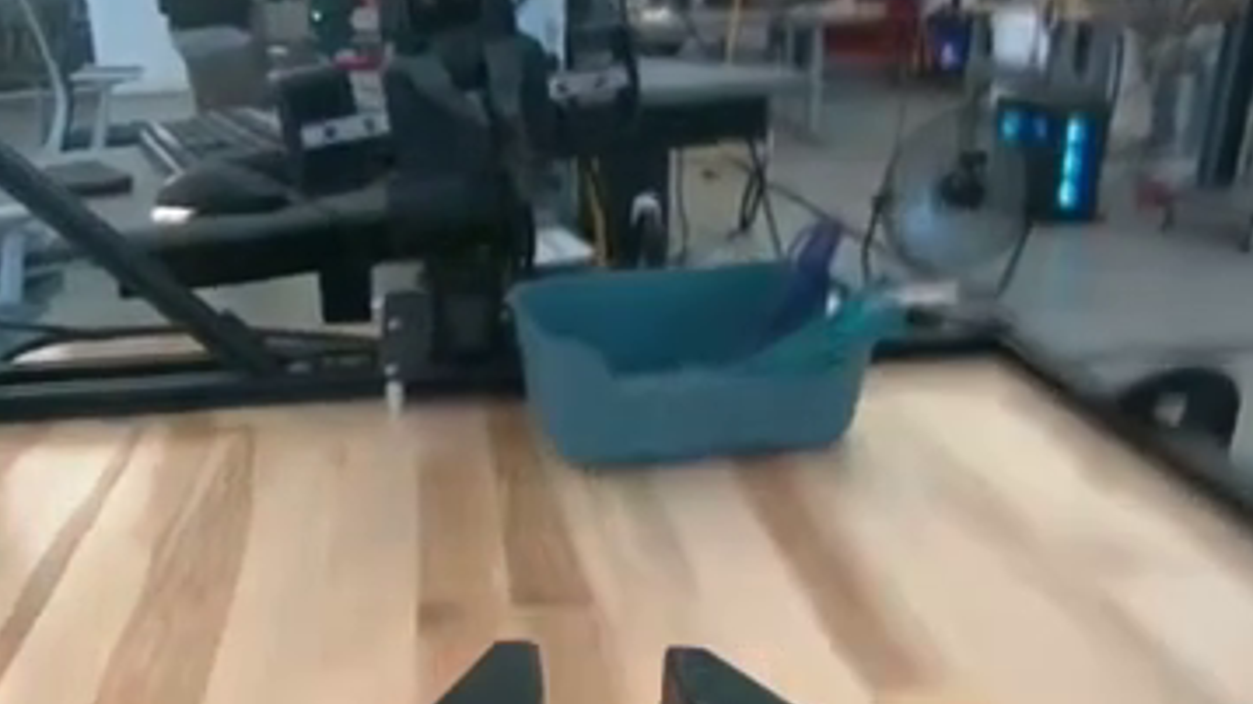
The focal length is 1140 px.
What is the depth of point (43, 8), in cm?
425.4
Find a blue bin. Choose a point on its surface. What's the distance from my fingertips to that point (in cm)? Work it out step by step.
Where the fingertips would meet: at (607, 696), depth ≈ 10.9 cm
Blue bin: at (691, 401), depth ≈ 62.4 cm
Forward = object depth − fingertip depth = 62.4 − 10.9 = 51.5 cm
Right of the fingertips ≈ 9.6 cm
Down from the fingertips ≈ -7.4 cm
Total distance = √(forward² + right² + down²) = √(51.5² + 9.6² + (-7.4)²) = 52.9 cm
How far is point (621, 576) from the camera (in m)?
0.533
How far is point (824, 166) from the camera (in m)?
5.040
